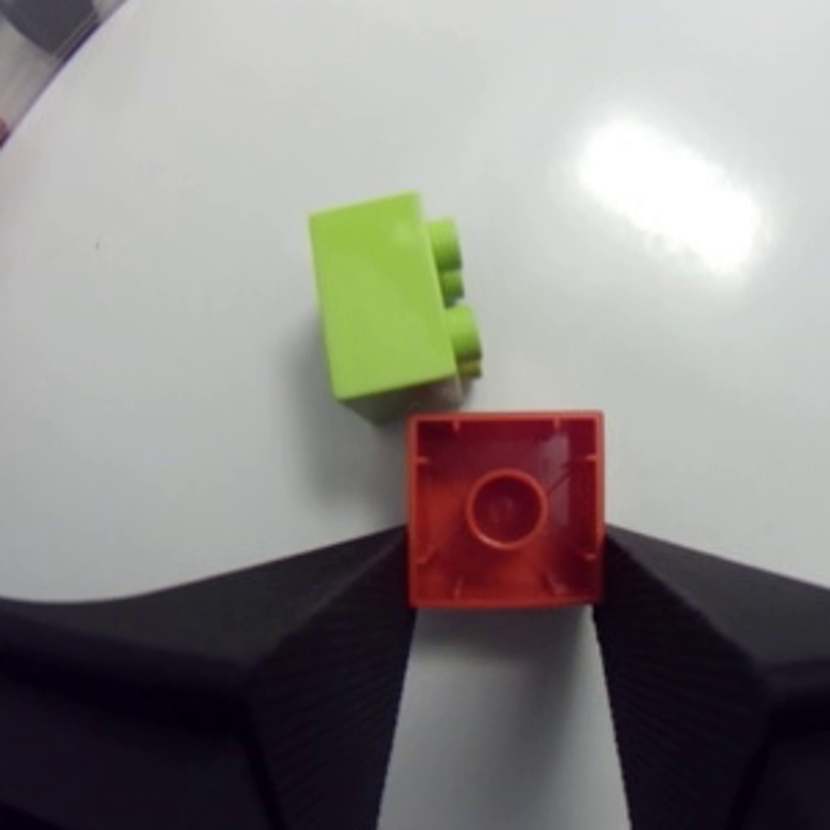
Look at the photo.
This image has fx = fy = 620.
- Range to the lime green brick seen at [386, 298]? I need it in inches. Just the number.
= 3.7
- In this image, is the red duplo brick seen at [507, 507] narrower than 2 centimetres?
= no
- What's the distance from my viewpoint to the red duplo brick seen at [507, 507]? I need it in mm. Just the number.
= 100
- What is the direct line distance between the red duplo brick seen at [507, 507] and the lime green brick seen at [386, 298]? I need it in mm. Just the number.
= 39
